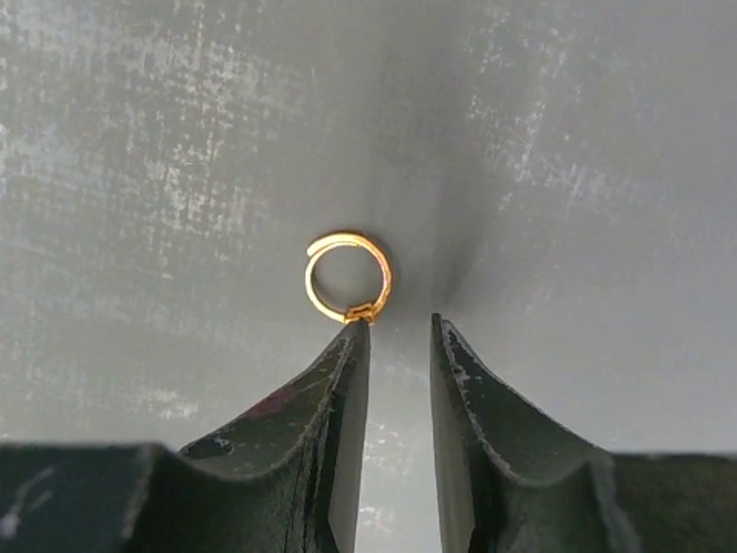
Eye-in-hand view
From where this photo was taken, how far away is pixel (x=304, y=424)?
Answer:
Roughly 8.6 cm.
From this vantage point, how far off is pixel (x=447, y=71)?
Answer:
Roughly 12.9 cm.
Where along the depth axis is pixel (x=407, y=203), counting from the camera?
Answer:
Roughly 14.3 cm.
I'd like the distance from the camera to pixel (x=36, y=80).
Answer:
Roughly 13.4 cm.
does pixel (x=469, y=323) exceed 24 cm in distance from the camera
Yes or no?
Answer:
No.
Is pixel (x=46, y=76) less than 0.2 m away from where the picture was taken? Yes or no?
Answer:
Yes.
